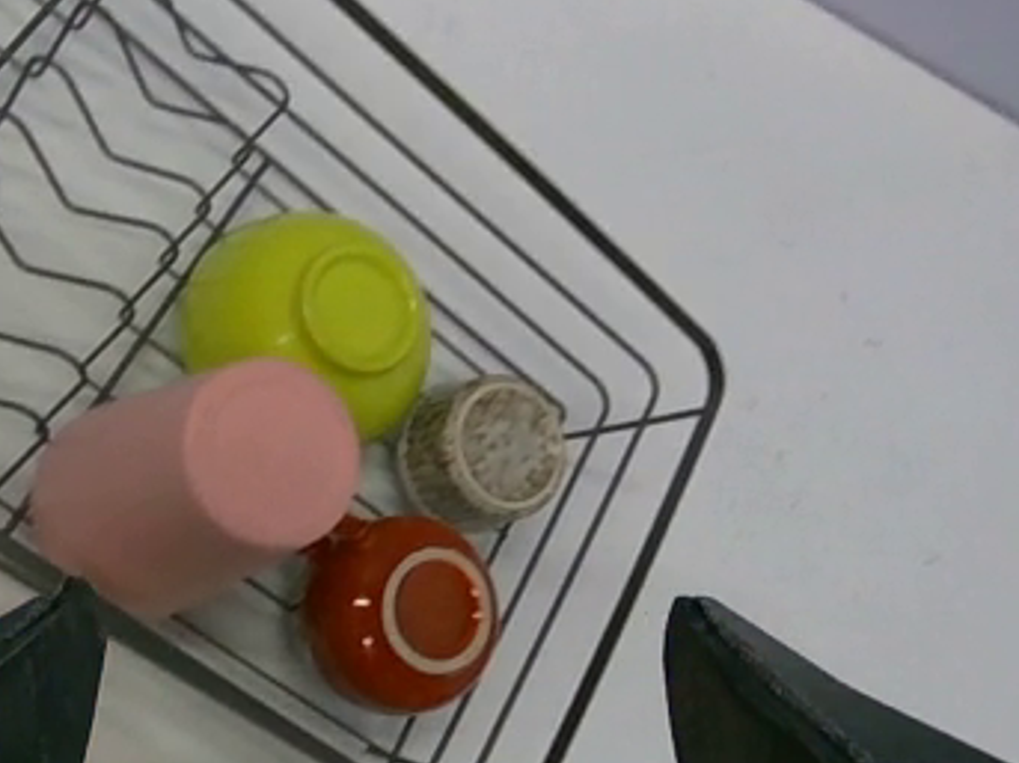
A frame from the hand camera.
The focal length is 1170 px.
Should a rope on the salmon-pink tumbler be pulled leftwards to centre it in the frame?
no
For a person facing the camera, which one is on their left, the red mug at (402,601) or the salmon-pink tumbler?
the red mug
